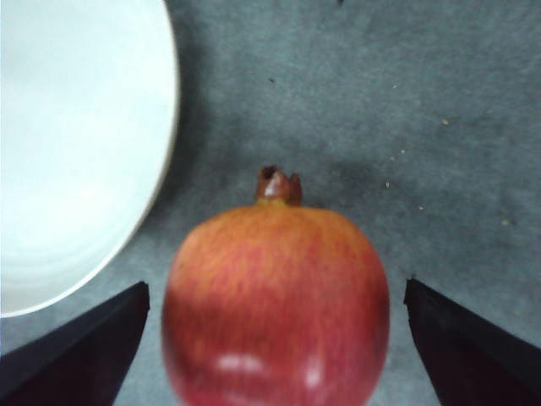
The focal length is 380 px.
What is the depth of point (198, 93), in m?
0.175
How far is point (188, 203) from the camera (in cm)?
17.8
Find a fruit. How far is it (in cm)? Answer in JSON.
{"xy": [275, 320], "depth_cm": 9.7}
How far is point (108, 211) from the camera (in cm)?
18.0
